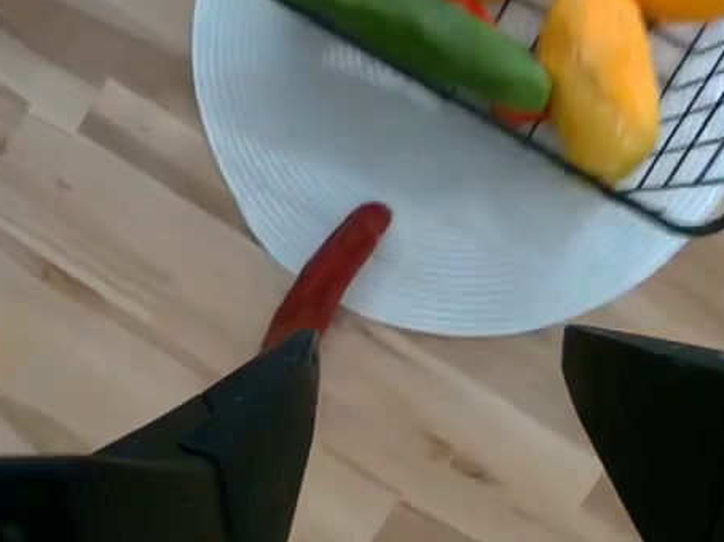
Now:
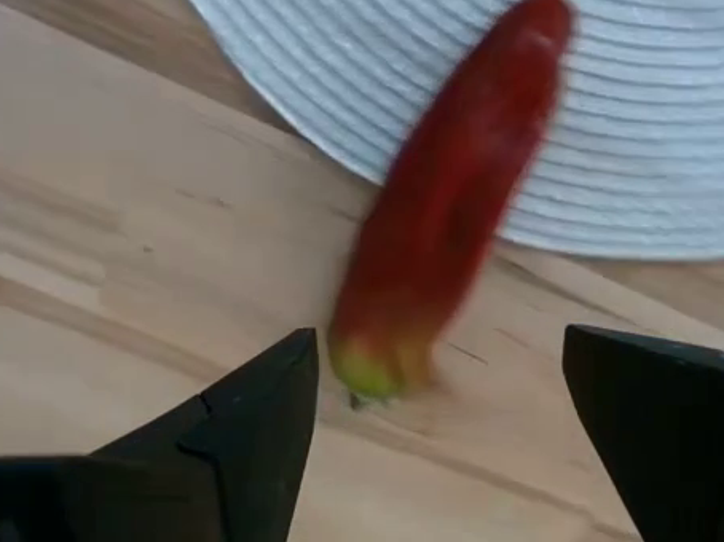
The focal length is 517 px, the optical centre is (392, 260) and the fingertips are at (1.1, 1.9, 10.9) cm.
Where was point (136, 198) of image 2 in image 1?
[182, 267]
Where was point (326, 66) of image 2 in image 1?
[280, 218]
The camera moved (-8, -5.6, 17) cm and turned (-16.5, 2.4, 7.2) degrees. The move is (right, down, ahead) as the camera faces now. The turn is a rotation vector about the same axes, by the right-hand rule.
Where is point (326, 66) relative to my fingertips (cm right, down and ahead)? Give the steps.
In image 1: (280, 218)
Lens distortion: small
Without the rotation = (280, 218) rotated by (16.5, -2.4, -7.2) degrees = (234, 77)
Parallax in x = 234 - 326 = -92 px
Pixels from centre = 234 - 392 = -158 px
Depth = (focal length * move right - pixels from centre * move ahead) / parallax = (517 * (-8) - (-158) * 17) / (-92) = (-4136 - (-2686)) / (-92) = -1450 / (-92) = 15.8 cm
Right of the camera = (x - centre x) * depth / focal length = (326 - 392) * 15.8 / 517 = -2.0 cm
Down from the camera = (y - centre y) * depth / focal length = (66 - 260) * 15.8 / 517 = -5.9 cm
From the fingertips = (right, down, depth) - fingertips = (-2.0, -5.9, 15.8) - (1.1, 1.9, 10.9) = (-3.1, -7.8, 4.9) cm
Between the fingers? no
